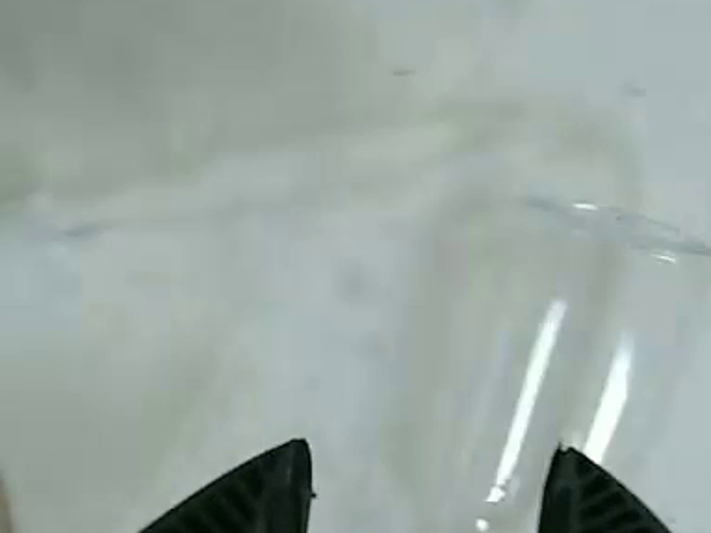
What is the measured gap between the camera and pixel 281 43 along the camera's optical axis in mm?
193

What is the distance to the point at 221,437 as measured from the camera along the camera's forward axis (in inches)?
8.54

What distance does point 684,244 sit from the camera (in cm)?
22.6

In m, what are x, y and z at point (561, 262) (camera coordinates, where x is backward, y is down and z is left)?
(-0.219, -0.001, -0.054)

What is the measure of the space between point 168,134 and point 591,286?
11.5 centimetres

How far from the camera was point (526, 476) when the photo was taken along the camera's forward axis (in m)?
0.23

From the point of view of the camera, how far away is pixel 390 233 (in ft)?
0.69

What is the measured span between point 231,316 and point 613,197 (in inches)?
4.05

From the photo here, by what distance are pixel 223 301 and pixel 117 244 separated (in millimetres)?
28

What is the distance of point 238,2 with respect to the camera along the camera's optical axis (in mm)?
190

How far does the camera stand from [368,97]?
0.20 m

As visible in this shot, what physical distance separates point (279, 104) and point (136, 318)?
6.2cm

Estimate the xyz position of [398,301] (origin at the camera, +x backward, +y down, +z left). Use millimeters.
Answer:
(-215, 9, -11)

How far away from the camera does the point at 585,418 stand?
0.765ft
